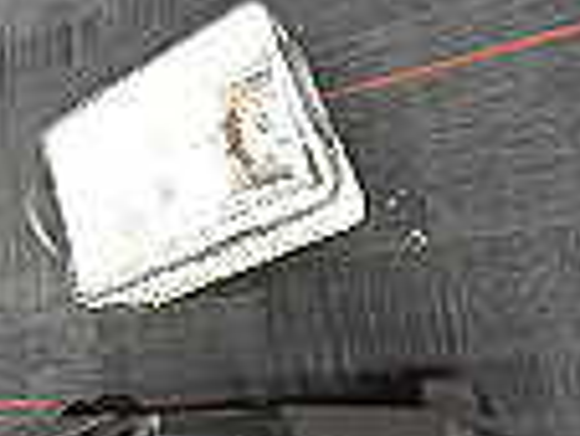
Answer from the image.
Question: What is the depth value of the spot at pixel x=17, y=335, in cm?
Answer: 81.3

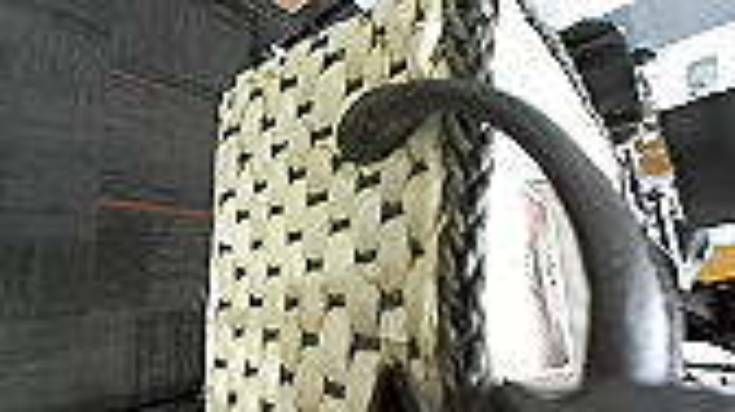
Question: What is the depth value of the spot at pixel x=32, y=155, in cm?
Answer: 78.6

